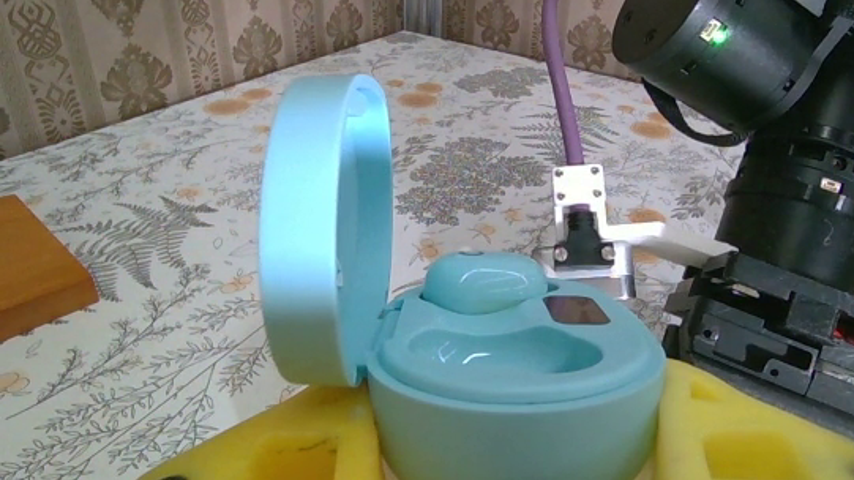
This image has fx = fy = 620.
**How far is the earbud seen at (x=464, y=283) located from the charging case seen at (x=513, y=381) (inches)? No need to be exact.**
1in.

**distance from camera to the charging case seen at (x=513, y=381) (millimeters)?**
71mm.

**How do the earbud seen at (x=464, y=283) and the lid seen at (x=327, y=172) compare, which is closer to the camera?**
The lid.

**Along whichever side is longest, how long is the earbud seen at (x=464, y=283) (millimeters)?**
19mm.

